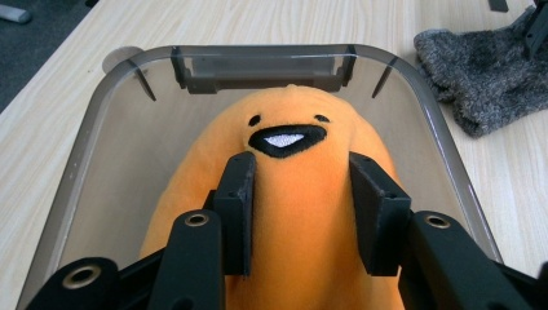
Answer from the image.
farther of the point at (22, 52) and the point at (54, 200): The point at (22, 52).
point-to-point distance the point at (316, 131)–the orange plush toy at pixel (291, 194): 2.8 cm.
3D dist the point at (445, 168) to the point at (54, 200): 15.6 cm.
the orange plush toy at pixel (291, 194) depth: 9.1 cm.
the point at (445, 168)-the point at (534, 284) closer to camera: The point at (534, 284).
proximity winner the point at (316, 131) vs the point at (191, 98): The point at (316, 131).
